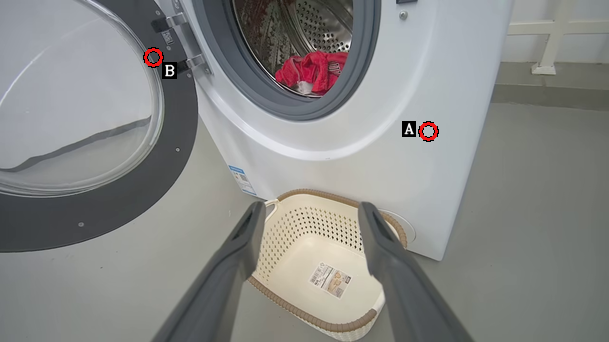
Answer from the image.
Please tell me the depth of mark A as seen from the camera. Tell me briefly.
From the viewpoint of this photo, mark A is 31.4 centimetres away.
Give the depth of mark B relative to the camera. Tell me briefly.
The z-distance from the camera to mark B is 42.9 centimetres.
